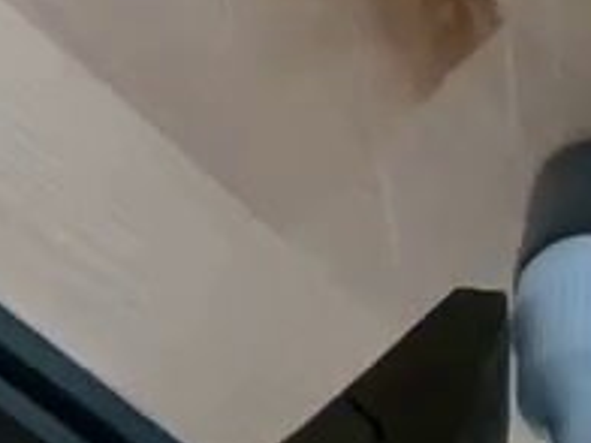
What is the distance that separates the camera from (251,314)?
14.8cm

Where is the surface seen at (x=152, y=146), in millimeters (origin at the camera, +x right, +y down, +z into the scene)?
(-19, -10, 138)

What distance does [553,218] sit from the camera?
10.4 cm

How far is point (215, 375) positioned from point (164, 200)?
3.0 centimetres

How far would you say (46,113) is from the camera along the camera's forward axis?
140 mm

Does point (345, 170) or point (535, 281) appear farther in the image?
point (345, 170)

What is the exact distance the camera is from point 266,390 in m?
0.15

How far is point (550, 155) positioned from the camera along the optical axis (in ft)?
0.40

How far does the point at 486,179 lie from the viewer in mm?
126

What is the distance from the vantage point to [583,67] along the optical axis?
114 millimetres

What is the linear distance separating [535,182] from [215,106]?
0.141ft

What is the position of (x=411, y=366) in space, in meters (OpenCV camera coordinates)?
(0.010, 0.012, 0.080)

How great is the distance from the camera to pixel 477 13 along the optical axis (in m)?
0.12

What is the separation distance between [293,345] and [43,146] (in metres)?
0.04

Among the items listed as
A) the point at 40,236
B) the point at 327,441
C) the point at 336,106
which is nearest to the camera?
the point at 327,441

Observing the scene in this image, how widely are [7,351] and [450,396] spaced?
0.10m

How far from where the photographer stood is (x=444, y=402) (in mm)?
74

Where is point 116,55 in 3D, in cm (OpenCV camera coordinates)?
(-2.3, -2.2, 13.3)

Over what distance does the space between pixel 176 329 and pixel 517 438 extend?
0.05 metres

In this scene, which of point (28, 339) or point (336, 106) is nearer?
point (336, 106)

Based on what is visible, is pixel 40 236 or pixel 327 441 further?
pixel 40 236

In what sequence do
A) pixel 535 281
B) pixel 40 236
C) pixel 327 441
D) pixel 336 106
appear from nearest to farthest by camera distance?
pixel 327 441 → pixel 535 281 → pixel 336 106 → pixel 40 236

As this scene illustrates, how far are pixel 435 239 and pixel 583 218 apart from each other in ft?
0.11
